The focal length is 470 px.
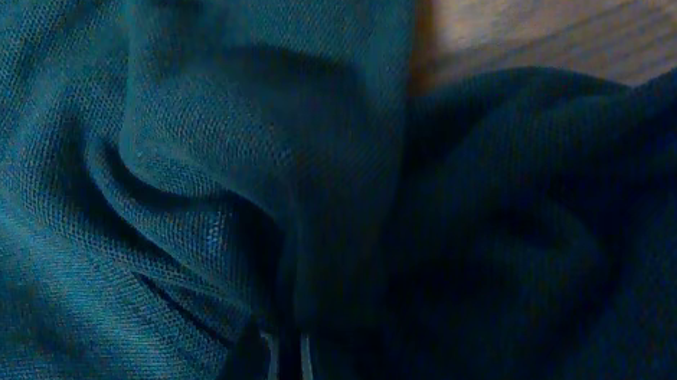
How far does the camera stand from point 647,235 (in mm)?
99

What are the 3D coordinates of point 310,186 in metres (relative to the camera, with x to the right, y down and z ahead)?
(-0.006, -0.001, 0.100)

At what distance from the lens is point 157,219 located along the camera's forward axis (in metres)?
0.11

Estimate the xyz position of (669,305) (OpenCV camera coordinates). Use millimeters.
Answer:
(62, 22, 96)

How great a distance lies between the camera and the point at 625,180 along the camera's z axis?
0.10 metres

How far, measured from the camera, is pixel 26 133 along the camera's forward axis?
126 millimetres

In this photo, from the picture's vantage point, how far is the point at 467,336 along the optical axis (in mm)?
104

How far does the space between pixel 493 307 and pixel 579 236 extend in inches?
0.89

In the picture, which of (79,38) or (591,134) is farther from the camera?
(79,38)

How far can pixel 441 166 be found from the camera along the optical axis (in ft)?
0.35

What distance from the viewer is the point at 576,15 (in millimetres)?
102

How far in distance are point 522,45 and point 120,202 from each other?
0.344 ft

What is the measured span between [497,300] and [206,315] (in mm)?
71

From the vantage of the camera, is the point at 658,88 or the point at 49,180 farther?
the point at 49,180

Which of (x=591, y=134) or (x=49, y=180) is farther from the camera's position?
(x=49, y=180)

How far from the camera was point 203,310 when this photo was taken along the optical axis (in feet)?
0.40

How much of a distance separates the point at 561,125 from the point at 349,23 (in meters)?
0.05

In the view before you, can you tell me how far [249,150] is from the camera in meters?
0.10

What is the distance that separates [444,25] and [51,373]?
0.14 meters

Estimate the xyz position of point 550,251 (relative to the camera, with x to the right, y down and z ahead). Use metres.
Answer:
(0.043, 0.012, 0.101)

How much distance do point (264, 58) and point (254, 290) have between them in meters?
0.06
